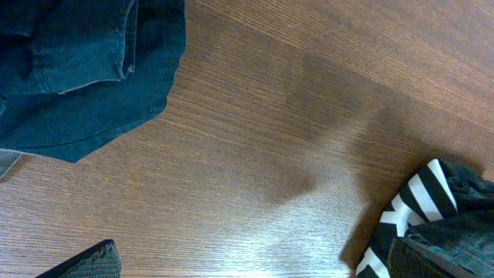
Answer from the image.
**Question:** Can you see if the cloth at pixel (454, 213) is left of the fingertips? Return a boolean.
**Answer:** false

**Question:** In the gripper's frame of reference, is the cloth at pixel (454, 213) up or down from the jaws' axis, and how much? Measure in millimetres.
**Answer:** down 116

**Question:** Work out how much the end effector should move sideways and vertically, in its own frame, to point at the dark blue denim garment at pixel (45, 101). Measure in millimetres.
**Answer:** left 111 / up 33

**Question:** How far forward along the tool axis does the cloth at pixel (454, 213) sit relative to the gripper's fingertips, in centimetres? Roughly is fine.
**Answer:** 17

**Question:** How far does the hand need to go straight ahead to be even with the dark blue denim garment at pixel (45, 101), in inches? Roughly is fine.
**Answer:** 3

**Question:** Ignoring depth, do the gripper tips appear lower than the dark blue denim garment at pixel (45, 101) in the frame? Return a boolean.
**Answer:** true

